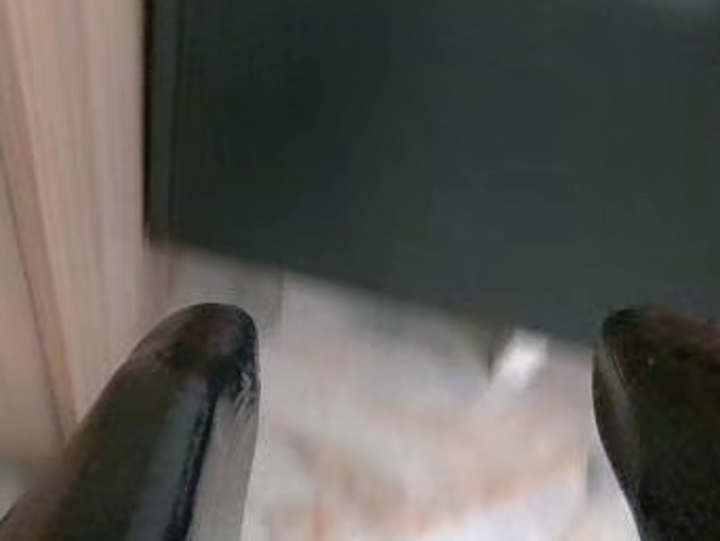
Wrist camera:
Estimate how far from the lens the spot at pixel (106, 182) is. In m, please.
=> 0.556
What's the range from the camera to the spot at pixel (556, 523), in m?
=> 0.891
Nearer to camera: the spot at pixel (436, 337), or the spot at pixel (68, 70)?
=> spot at pixel (68, 70)
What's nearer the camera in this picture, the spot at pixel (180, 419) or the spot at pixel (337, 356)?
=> spot at pixel (180, 419)
